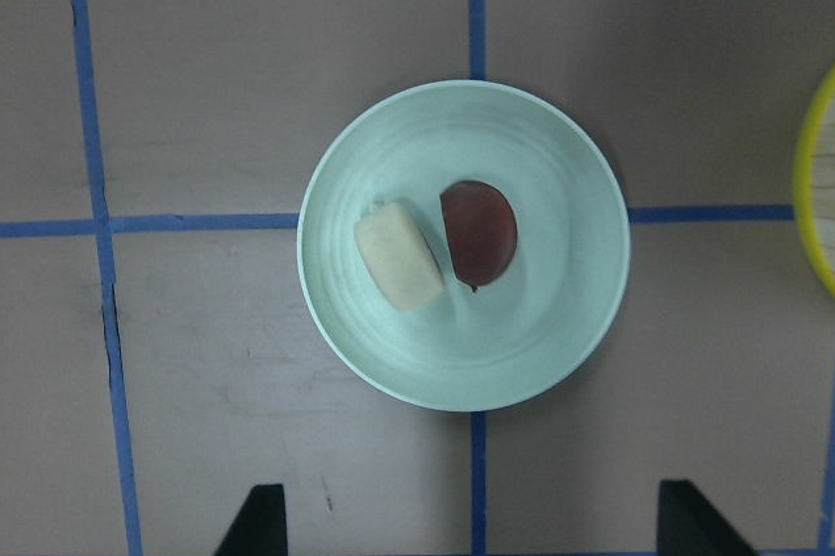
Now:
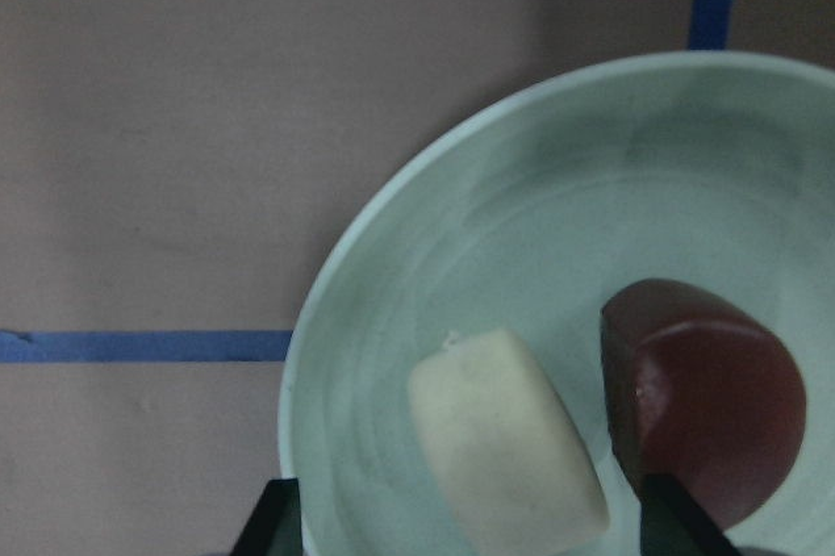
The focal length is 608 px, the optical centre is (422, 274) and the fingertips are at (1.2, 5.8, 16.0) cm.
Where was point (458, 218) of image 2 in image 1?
[376, 156]
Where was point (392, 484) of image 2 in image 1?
[349, 288]
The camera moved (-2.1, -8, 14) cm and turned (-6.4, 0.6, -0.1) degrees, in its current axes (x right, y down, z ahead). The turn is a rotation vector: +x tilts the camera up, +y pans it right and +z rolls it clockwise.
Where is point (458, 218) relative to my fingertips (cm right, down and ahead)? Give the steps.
Match in image 1: (376, 156)
Lens distortion: small
With the camera's turn undone = (376, 156) rotated by (6.4, -0.6, 0.1) degrees = (368, 83)
Disparity in y = 83 − 218 = -135 px
Pixels from centre = 83 − 274 = -191 px
Depth = (focal length × move down − pixels from centre × move ahead) ÷ disparity = (608 × (-8) − (-191) × 14) ÷ (-135) = (-4864 − (-2674)) ÷ (-135) = -2190 ÷ (-135) = 16.2 cm
Right of the camera = (x − centre x) × depth ÷ focal length = (458 − 422) × 16.2 ÷ 608 = 1.0 cm
Down from the camera = (y − centre y) × depth ÷ focal length = (218 − 274) × 16.2 ÷ 608 = -1.5 cm
From the fingertips = (right, down, depth) − fingertips = (1.0, -1.5, 16.2) − (1.2, 5.8, 16.0) = (-0.2, -7.3, 0.2) cm
Between the fingers? no
